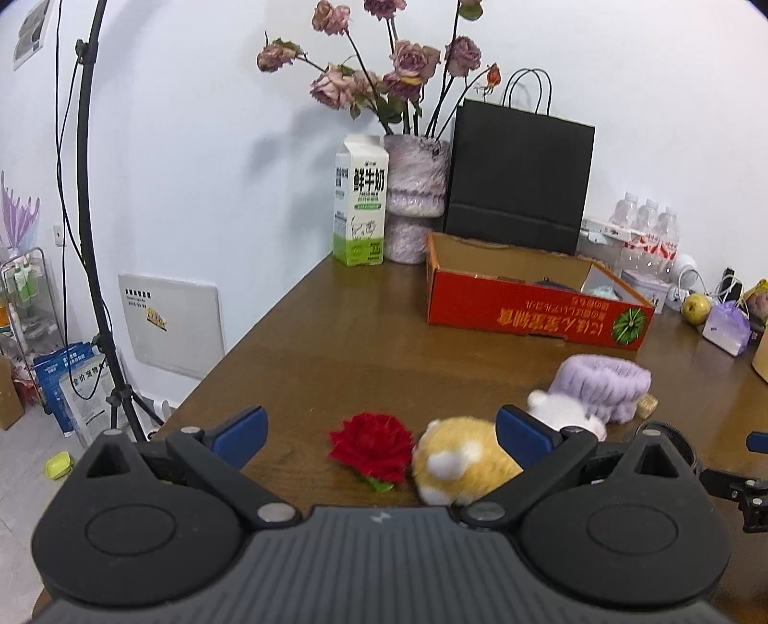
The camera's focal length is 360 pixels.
Which side of the image centre is crowded by the red cardboard box at (537,315), right or left? Right
Where should a robot be, left or right of the black paper bag at (519,177), to push it away from the side edge of the picture it's nearest? Right
Tap the orange-and-white plush hamster on its side nearest the purple headband. Does it scoot right or left as the camera sees it? Left
If you swept your gaze across the photo from one side edge to the other, which edge, left or right, should you start from to reach the red cardboard box at (537,315) as late as possible? Left
